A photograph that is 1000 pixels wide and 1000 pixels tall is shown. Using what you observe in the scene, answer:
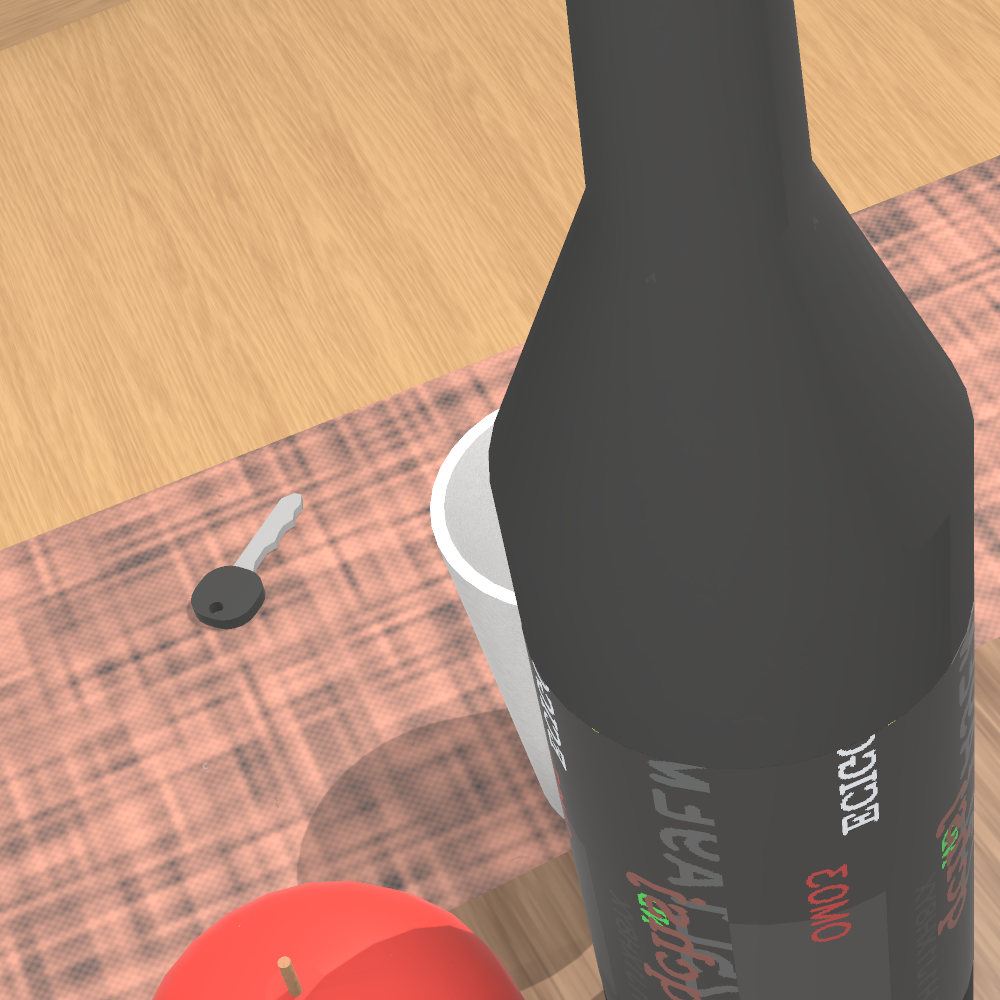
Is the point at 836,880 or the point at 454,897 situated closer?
the point at 836,880

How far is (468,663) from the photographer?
0.576m

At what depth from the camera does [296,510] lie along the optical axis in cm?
61.9

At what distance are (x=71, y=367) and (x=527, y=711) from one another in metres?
1.288

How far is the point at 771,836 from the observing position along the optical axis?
371mm

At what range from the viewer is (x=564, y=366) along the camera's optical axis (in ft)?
1.082

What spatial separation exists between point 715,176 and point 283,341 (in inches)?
56.46

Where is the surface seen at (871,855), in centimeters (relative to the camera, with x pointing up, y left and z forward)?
(-6.0, -6.2, 38.1)

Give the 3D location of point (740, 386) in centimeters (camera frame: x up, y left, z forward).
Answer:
(1.6, -3.3, 31.7)

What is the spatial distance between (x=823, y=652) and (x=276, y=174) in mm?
1566

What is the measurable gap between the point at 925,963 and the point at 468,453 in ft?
0.488

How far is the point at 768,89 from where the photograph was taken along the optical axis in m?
0.295

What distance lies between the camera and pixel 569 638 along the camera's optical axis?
1.156 feet

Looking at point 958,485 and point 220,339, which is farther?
point 220,339

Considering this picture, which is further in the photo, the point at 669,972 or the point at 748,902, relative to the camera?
the point at 669,972

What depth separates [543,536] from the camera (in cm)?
34.2

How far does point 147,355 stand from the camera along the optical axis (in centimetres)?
173.2

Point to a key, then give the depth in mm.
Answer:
(242, 578), 603 mm
